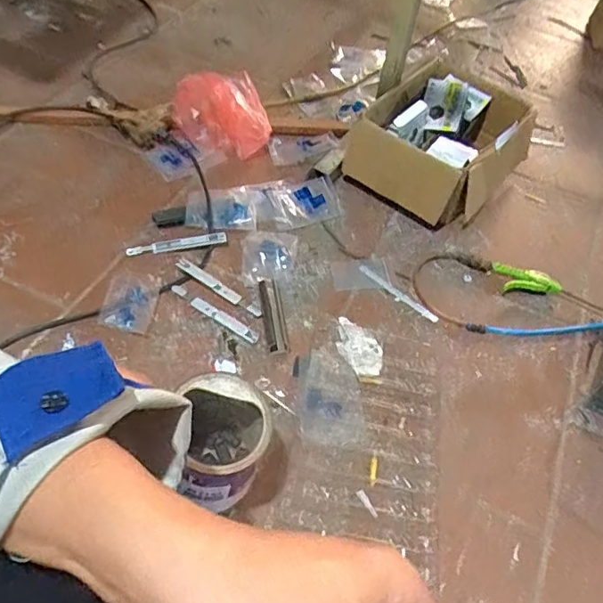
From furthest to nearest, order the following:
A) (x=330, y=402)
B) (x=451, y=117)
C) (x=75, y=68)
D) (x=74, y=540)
(x=75, y=68)
(x=451, y=117)
(x=330, y=402)
(x=74, y=540)

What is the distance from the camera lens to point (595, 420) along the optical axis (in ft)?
2.935

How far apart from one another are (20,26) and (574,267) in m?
1.440

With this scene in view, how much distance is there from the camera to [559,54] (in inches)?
63.21

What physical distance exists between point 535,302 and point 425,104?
1.459 feet

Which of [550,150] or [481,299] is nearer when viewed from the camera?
[481,299]

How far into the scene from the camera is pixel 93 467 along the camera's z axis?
0.240 metres

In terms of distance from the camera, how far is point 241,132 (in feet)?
3.724

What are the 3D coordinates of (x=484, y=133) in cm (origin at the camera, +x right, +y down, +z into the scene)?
(40.8, -37.4, 123.7)

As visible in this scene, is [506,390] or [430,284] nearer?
[506,390]

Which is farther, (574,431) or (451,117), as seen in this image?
(451,117)

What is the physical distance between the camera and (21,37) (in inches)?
55.80

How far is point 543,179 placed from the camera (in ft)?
4.181

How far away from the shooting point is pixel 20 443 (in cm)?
24.1

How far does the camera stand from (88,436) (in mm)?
253

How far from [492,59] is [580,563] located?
51.52 inches

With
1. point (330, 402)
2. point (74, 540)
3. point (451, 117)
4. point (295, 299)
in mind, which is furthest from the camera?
point (451, 117)

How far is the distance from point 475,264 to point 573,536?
49.7cm

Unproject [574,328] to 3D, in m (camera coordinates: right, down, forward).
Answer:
(0.491, 0.048, 1.002)

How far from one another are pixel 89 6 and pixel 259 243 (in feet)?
3.432

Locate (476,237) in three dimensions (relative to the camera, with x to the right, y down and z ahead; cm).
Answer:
(35.7, -13.1, 113.4)

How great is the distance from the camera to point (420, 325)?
970 millimetres

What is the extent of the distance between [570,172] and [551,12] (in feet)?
2.520
